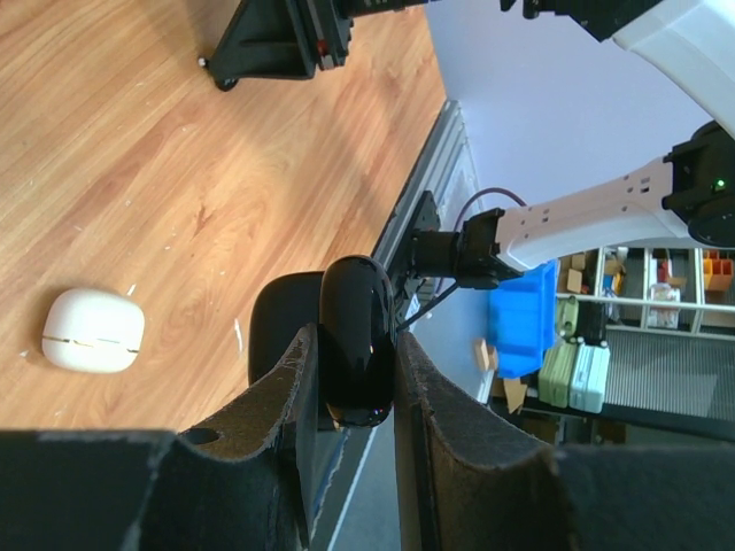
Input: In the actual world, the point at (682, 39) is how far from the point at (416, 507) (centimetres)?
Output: approximately 31.5 centimetres
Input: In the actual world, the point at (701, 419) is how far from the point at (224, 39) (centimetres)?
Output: approximately 458.6 centimetres
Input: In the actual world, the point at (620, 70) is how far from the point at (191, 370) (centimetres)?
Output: approximately 70.0 centimetres
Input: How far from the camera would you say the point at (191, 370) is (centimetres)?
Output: approximately 35.5 centimetres
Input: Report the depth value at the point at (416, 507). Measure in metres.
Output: approximately 0.090 metres
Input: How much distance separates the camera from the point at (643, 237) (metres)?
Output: approximately 0.462 metres
